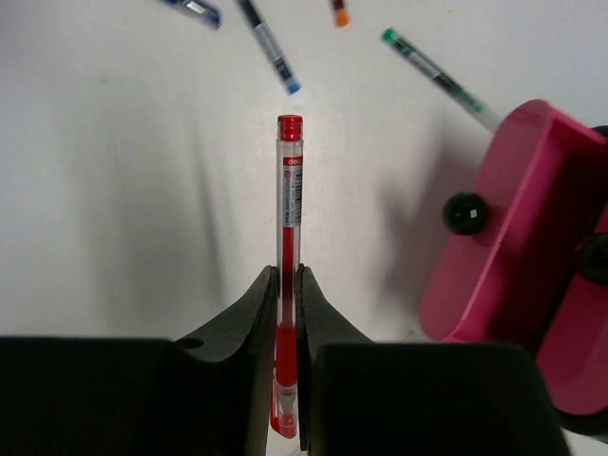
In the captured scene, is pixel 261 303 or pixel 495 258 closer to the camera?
pixel 261 303

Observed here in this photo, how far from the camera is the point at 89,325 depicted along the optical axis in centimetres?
30.6

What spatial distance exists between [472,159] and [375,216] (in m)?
0.110

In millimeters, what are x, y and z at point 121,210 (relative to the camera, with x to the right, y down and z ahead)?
(-148, -19, 300)

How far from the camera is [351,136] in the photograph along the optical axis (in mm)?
327

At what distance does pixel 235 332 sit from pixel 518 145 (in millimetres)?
244

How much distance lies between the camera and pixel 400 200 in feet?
1.128

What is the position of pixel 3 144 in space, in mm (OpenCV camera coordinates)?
(-227, -67, 278)

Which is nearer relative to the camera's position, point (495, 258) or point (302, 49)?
point (495, 258)

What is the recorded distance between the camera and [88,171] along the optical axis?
292mm

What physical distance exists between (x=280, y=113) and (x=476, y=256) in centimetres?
19.0

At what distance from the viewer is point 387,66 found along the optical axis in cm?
32.5

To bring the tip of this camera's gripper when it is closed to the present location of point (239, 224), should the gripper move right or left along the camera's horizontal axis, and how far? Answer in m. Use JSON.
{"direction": "left", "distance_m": 0.049}

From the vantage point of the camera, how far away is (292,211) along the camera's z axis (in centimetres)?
13.7

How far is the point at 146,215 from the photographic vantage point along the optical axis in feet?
0.997

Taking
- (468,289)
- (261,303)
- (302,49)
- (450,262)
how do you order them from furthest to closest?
1. (302,49)
2. (450,262)
3. (468,289)
4. (261,303)

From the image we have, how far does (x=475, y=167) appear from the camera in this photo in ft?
1.159

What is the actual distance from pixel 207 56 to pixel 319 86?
0.094 meters

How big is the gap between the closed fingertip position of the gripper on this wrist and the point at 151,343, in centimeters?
11.6

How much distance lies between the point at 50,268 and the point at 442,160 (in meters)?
0.349

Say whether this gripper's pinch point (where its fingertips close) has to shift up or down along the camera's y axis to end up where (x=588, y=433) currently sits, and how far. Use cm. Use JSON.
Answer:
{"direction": "down", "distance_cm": 9.0}

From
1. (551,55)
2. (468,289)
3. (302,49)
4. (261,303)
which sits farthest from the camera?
(551,55)

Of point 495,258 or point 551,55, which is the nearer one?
point 495,258

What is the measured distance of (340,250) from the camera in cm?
33.9

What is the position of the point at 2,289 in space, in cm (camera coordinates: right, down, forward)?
(-23.8, 4.4, 29.0)

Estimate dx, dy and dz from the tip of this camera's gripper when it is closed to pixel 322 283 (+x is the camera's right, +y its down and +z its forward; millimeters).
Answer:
(23, 29, 191)

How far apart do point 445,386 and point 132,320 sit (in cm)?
32.7
